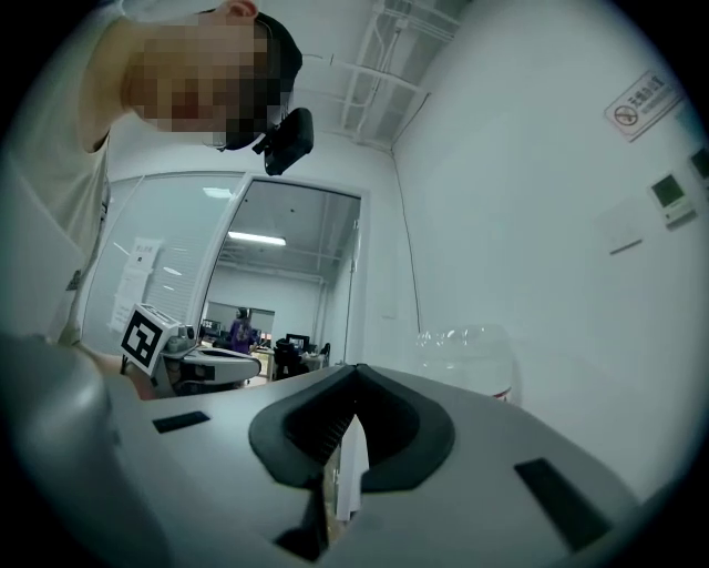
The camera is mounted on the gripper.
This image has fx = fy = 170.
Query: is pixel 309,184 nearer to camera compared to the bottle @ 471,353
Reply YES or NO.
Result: NO.
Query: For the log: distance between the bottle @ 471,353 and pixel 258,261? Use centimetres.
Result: Roughly 526.9 cm.
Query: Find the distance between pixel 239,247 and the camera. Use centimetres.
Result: Roughly 403.2 cm.
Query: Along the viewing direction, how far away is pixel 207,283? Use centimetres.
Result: Roughly 80.8 cm.
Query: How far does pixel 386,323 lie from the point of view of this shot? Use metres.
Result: Roughly 0.973 m.
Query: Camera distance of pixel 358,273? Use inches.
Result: Roughly 40.5 in.
